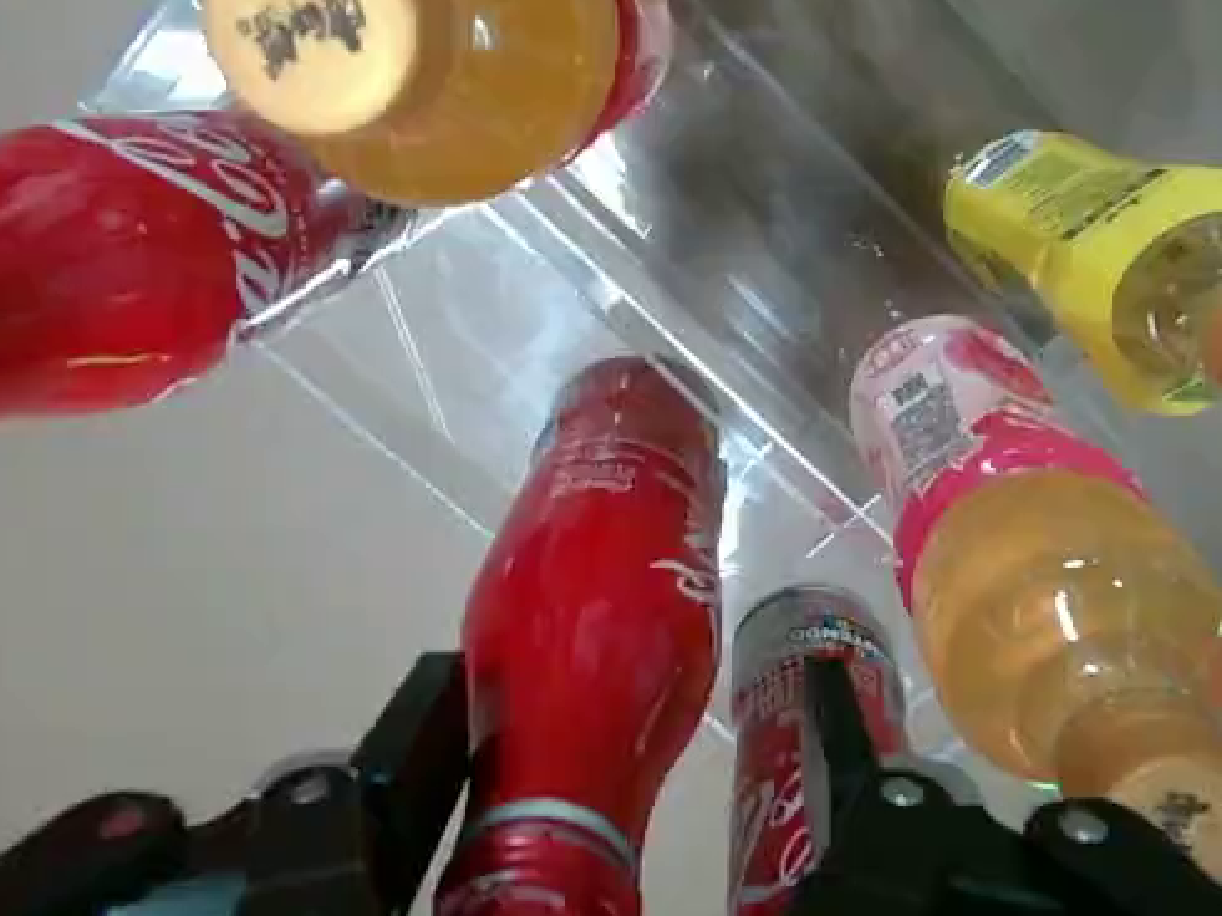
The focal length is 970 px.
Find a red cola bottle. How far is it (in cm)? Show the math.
Pixel: (593, 603)
Opposite edges: (465, 653), (709, 685)
Size in the image = √((709 - 465)² + (685 - 653)²) = 246 px
True size ≈ 4.2 cm
Depth = focal length · true size / size in the image = 970 · 4.2 / 246 = 16.6 cm
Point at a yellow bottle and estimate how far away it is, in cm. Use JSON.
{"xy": [1173, 270], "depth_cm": 24.0}
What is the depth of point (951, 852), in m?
0.097
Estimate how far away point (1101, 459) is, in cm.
23.7
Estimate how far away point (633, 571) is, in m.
0.173
